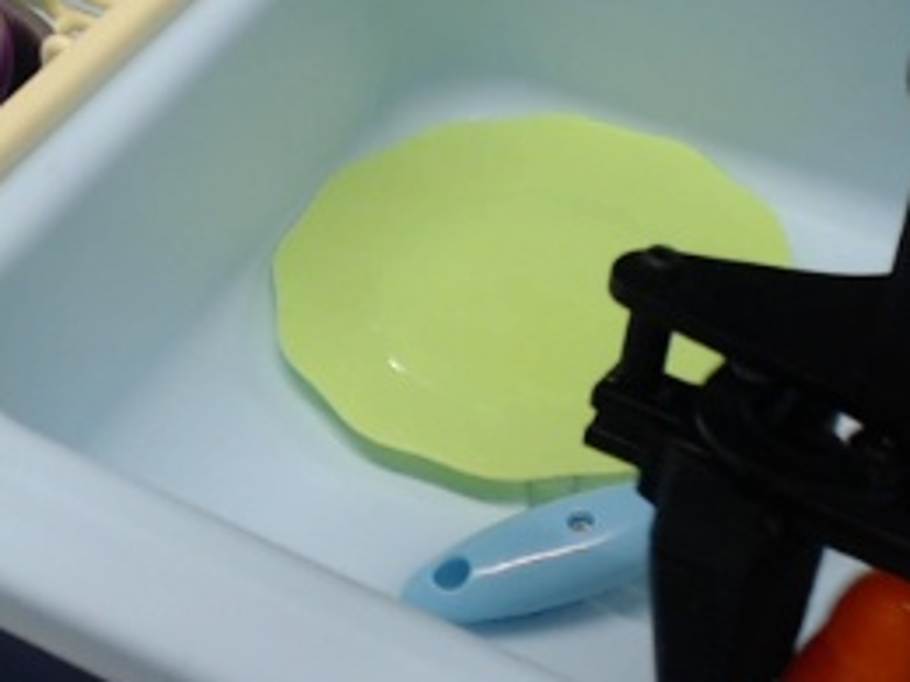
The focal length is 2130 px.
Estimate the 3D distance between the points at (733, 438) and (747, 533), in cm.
1.2
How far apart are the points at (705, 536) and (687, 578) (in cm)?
0.8
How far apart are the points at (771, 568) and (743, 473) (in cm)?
2.1
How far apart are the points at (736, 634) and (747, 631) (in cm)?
0.5
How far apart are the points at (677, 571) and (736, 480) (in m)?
0.018
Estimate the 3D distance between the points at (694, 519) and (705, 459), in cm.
0.9
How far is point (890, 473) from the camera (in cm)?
27.5
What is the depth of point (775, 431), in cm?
27.5
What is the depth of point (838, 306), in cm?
27.4
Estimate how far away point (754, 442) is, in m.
0.272
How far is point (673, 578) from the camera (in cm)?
28.2
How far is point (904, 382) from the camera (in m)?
0.253
